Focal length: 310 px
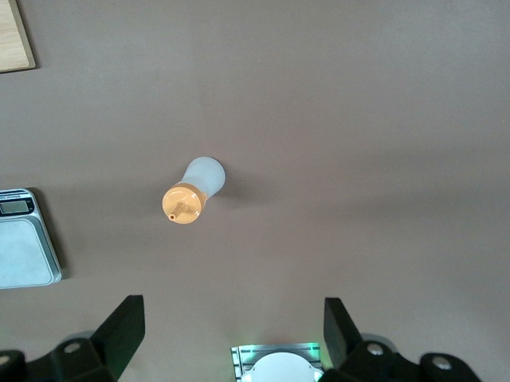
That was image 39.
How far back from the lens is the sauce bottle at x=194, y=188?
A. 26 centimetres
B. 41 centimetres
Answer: B
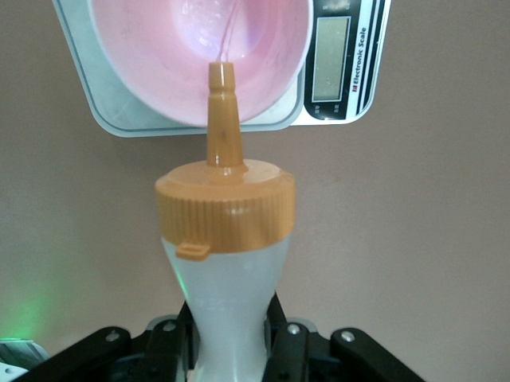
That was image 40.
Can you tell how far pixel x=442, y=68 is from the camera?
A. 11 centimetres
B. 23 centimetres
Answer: B
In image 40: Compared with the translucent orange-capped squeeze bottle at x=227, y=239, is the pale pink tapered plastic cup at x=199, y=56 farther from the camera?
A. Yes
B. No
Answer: A
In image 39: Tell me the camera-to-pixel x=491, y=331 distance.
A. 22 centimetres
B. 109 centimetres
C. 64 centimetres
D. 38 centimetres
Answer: C
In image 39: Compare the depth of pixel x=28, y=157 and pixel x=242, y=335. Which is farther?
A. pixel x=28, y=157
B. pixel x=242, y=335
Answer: B
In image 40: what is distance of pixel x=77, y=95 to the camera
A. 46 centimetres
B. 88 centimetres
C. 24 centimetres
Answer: C
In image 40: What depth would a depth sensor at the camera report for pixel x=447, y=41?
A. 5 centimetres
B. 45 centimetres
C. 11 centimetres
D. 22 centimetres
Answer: D
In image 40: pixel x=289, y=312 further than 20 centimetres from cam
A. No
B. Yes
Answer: B
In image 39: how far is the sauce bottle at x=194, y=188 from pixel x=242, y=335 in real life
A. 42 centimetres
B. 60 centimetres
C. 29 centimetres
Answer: A
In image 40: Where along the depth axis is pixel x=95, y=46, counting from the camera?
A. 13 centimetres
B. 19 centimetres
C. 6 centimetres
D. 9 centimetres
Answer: B
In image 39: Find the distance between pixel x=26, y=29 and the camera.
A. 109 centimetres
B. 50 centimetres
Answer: B
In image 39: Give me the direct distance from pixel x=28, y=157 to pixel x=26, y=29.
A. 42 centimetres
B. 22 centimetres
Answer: B
